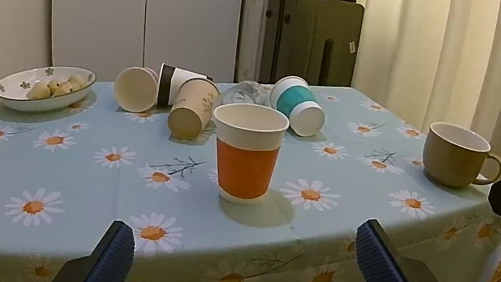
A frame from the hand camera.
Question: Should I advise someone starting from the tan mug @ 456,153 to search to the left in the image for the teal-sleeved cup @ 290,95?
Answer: yes

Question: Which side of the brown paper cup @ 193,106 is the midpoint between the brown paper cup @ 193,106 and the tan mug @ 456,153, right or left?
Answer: right

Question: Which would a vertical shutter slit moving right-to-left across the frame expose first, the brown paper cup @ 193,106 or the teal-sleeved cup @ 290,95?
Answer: the teal-sleeved cup

